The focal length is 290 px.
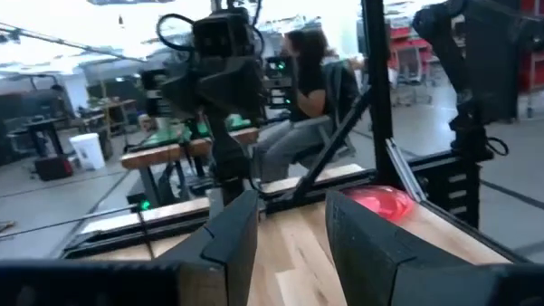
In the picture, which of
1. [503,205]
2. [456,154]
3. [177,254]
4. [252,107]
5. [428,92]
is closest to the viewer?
[177,254]

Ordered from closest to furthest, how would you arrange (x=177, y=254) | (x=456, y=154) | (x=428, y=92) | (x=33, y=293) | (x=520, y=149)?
(x=33, y=293), (x=177, y=254), (x=456, y=154), (x=520, y=149), (x=428, y=92)

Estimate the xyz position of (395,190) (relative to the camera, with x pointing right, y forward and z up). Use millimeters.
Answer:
(274, 653, -84)

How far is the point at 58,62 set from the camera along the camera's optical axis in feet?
15.032

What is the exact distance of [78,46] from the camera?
14.806 feet

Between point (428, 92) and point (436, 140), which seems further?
point (428, 92)

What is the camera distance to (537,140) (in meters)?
2.977

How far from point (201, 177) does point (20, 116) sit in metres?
4.245

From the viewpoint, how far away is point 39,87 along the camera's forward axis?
4634mm

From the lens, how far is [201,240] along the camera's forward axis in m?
0.066

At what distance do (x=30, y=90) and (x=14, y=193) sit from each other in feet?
5.580

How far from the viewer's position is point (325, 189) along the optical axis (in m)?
0.696

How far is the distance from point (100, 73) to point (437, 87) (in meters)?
5.866

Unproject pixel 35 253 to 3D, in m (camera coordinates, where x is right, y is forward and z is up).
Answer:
(-1.989, 2.418, -0.843)

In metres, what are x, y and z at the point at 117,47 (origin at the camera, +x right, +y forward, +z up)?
(-2.485, 4.639, 1.693)

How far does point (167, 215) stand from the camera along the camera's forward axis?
722mm

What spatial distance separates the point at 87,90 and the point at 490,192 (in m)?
5.494

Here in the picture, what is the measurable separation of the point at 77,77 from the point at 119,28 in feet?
3.498

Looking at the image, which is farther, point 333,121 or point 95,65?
point 95,65

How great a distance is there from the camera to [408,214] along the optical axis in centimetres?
57.3

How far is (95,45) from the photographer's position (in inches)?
179.95

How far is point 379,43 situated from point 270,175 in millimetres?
1487

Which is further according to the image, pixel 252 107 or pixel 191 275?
pixel 252 107
